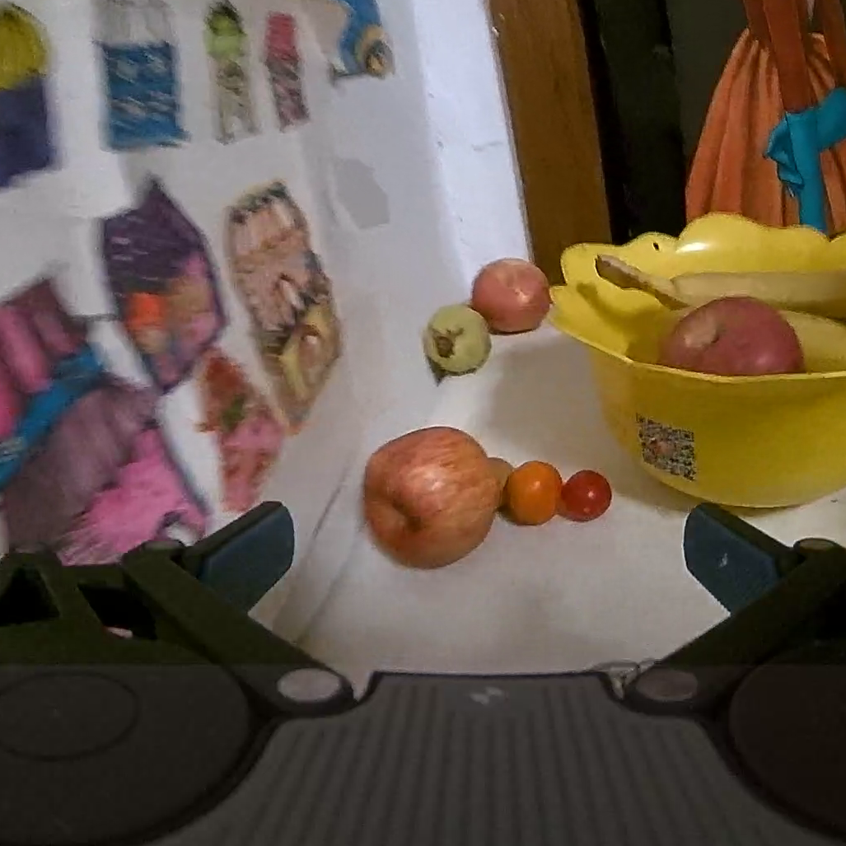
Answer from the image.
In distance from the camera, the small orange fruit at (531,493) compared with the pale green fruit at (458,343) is closer.
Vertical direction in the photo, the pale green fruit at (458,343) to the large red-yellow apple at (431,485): down.
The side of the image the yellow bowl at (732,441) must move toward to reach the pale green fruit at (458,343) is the left.
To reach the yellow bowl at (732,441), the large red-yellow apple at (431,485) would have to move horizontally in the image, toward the right.
